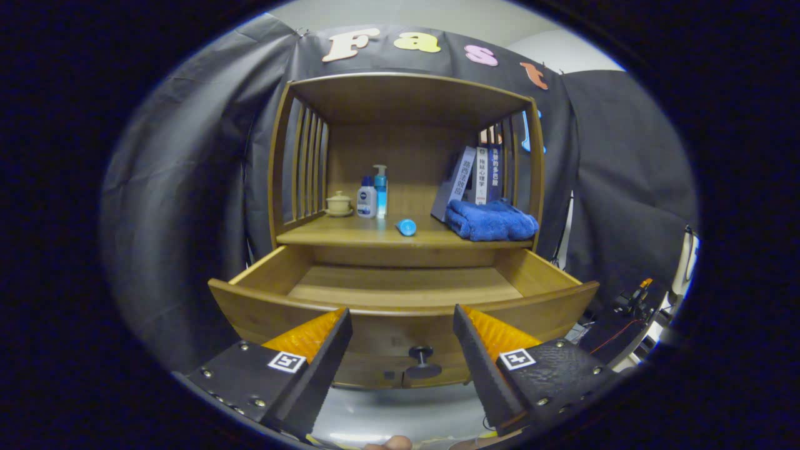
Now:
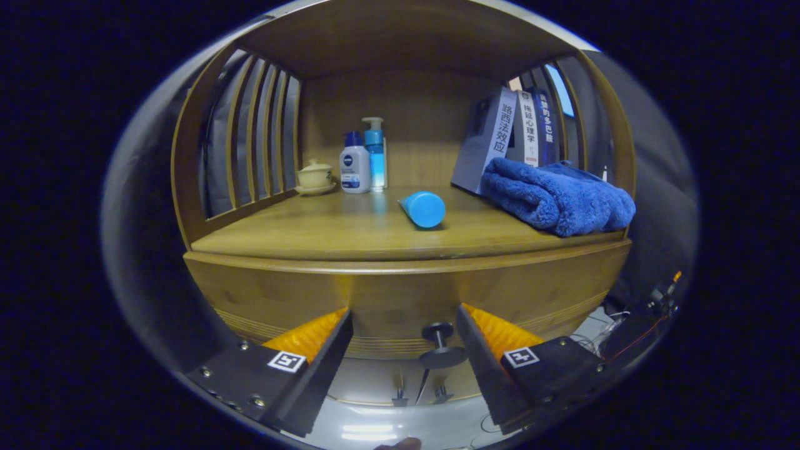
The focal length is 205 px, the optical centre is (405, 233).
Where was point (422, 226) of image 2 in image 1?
[405, 234]
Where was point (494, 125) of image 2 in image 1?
[456, 176]
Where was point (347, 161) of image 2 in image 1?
[363, 196]
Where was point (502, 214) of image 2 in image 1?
[451, 232]
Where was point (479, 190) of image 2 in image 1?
[443, 219]
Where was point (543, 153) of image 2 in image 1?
[489, 193]
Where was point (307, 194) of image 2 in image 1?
[333, 215]
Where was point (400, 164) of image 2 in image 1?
[396, 199]
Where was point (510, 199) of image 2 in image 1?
[453, 223]
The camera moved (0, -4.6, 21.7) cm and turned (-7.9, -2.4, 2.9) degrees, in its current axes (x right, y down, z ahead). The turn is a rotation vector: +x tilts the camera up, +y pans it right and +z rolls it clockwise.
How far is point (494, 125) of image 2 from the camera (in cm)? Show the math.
Same point in image 1: (456, 176)
Lens distortion: too large to triangulate
Depth by eye ≈ 28.1 cm
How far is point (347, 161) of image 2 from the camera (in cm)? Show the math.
Same point in image 1: (363, 196)
Lens distortion: too large to triangulate
Depth by eye ≈ 35.8 cm
